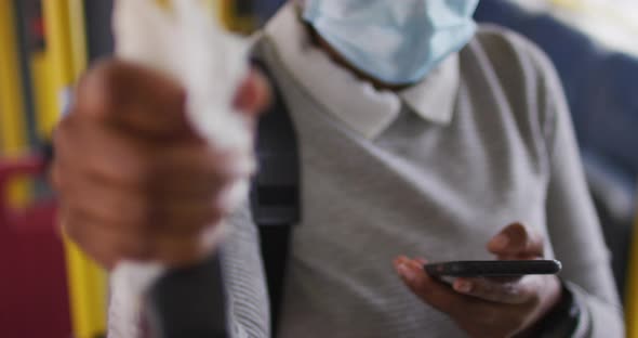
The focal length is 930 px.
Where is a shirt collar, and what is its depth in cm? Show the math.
Position in the image: (355, 89)
Edge pixels: (266, 37), (450, 117)
Size in pixels = sqrt((450 - 266)**2 + (117 - 37)**2) = 201 px
Physical size ~ 23.1 cm
Depth = focal length * physical size / size in pixels = 930 * 23.1 / 201 = 106.9 cm
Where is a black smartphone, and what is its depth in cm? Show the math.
Position in the image: (492, 268)
Edge pixels: (425, 270), (561, 267)
Size in pixels = sqrt((561 - 425)**2 + (270 - 267)**2) = 136 px
Physical size ~ 12.9 cm
Depth = focal length * physical size / size in pixels = 930 * 12.9 / 136 = 88.2 cm
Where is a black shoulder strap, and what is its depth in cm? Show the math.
Position in the image: (276, 190)
Edge pixels: (265, 64), (276, 330)
Size in pixels = sqrt((276 - 265)**2 + (330 - 64)**2) = 266 px
Physical size ~ 28.7 cm
Depth = focal length * physical size / size in pixels = 930 * 28.7 / 266 = 100.3 cm
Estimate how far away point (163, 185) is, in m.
0.61
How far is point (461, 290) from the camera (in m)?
0.92
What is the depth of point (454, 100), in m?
1.15
